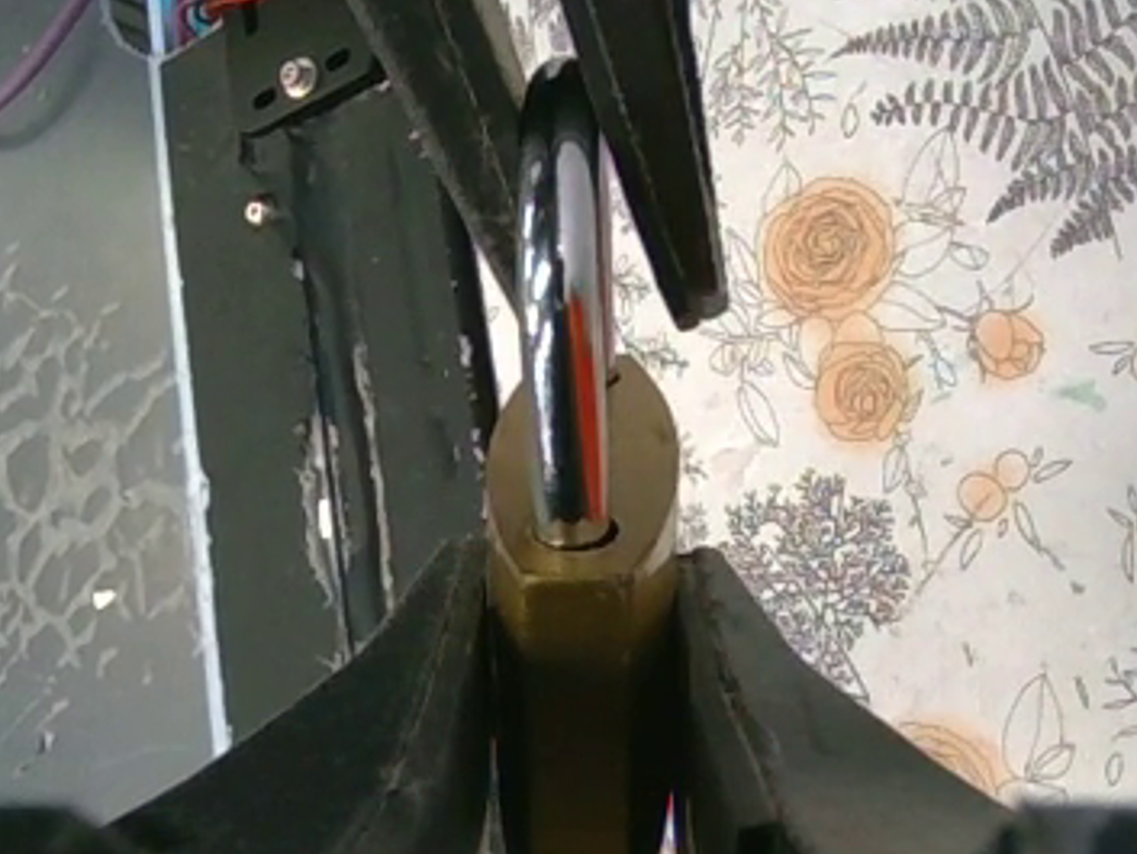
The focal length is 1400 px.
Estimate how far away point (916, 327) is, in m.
0.365
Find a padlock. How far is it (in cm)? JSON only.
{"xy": [587, 430], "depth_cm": 10.9}
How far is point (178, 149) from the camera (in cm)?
52.6
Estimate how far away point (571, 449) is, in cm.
10.9
